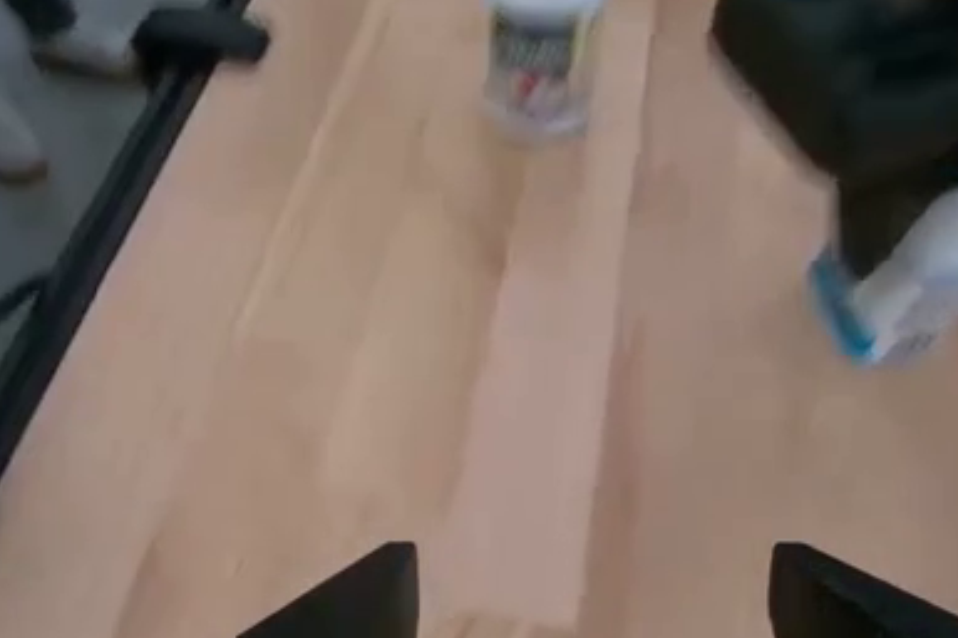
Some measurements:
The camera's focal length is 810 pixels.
After going 59 cm forward, am I still short of the white bottle at (537, 93)?
=> no
For a straight-on approach to the white bottle at (537, 93), what lateral and vertical repositioning does the gripper need first in centimeters? A rough figure will do.
=> 1 left, then 7 up
